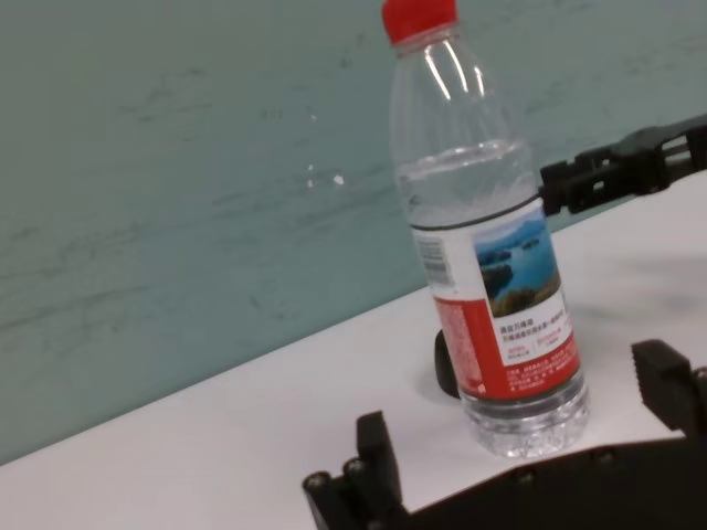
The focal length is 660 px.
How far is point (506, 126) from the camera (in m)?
0.296
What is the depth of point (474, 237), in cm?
29.4
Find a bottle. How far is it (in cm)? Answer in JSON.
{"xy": [462, 159], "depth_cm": 28.7}
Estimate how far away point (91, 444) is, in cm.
51.0
